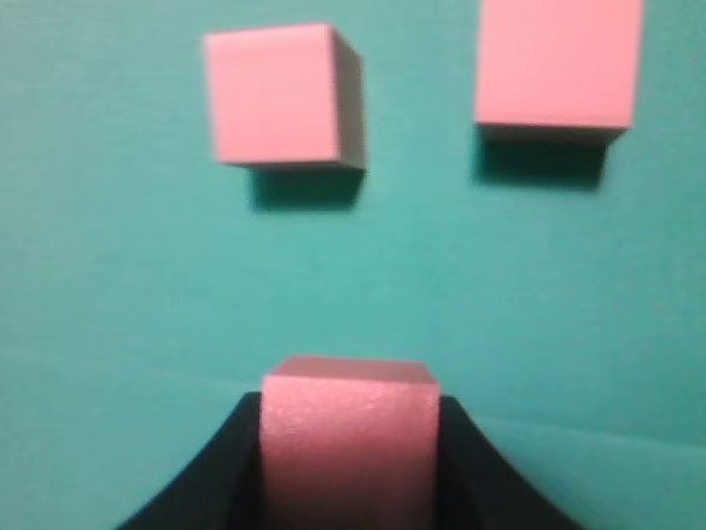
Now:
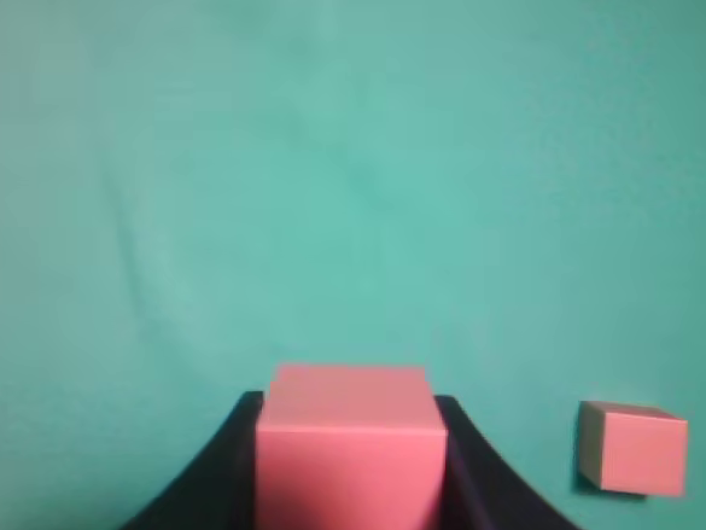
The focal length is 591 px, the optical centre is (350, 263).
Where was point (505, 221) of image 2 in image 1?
out of view
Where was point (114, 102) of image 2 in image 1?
out of view
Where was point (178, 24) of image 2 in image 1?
out of view
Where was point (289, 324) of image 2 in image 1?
out of view
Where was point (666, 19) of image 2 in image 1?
out of view
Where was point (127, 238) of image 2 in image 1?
out of view
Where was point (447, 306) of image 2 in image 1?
out of view
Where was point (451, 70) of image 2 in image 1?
out of view
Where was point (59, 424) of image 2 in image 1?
out of view
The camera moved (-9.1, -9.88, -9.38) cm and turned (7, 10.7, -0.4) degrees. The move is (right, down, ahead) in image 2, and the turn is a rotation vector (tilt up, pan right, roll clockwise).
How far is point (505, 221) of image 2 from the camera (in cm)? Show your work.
Match in image 1: out of view, so can't triangulate
Depth by eye ≈ 26.3 cm
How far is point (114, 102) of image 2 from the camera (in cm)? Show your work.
Match in image 1: out of view, so can't triangulate
Depth by eye ≈ 27.9 cm
